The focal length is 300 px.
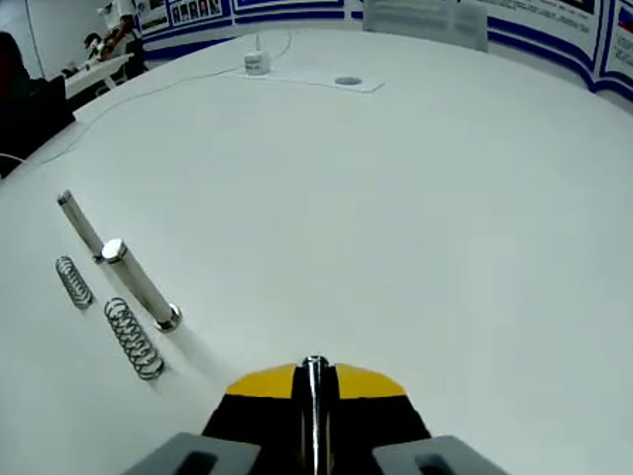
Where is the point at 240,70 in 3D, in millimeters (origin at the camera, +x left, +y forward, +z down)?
(148, 495, -320)

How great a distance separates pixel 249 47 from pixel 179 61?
22.3cm

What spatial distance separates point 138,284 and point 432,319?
139mm

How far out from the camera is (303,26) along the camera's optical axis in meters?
2.007

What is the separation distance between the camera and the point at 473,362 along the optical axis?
117mm

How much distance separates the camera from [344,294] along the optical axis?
151 mm

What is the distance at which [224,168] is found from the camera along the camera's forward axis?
0.796 ft

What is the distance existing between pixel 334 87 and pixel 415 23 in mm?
688

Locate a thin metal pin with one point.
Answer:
(313, 430)

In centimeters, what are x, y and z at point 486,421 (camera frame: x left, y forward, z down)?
(-7.4, 9.6, 8.1)

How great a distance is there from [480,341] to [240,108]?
0.352 meters

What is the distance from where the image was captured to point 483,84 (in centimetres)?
39.9

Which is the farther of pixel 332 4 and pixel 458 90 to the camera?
pixel 332 4

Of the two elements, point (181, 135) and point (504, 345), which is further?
point (181, 135)

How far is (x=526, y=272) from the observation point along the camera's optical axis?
0.483 ft

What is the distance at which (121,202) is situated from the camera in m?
0.224

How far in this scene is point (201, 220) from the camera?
198 mm

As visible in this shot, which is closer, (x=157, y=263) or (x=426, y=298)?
(x=426, y=298)
